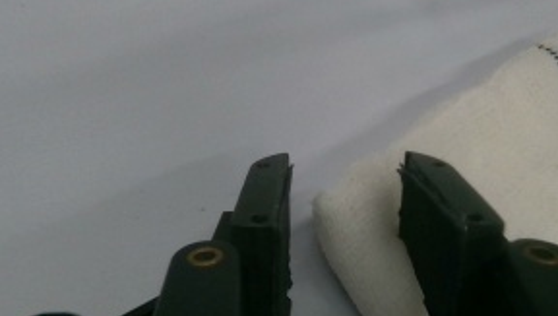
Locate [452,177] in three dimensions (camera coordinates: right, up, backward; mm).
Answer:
(35, -4, -83)

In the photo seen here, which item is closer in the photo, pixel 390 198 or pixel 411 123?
pixel 390 198

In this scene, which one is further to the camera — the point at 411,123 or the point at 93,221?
the point at 411,123

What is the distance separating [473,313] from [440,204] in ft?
0.064

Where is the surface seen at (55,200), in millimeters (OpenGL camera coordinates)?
(-60, -11, -115)

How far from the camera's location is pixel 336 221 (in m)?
0.095

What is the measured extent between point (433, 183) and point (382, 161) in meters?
0.029

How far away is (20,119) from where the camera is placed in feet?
0.412

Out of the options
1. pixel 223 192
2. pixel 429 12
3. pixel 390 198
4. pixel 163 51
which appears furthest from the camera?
pixel 429 12

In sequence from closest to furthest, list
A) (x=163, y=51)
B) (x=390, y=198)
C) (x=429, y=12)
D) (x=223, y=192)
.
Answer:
(x=390, y=198), (x=223, y=192), (x=163, y=51), (x=429, y=12)

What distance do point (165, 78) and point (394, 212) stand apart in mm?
85

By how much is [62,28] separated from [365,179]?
0.112m

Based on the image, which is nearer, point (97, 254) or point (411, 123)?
point (97, 254)

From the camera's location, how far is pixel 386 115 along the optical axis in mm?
141

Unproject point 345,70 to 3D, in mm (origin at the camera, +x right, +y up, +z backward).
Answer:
(24, 31, -149)

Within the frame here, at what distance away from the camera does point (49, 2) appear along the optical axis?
14.7 centimetres

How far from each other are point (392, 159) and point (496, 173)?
0.105ft

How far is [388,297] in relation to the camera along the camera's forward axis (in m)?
0.088

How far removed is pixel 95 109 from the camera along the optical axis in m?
0.130

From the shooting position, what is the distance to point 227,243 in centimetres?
7.4

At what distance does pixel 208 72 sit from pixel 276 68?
0.90 inches

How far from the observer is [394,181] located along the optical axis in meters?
0.101

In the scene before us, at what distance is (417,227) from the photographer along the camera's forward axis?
86 millimetres
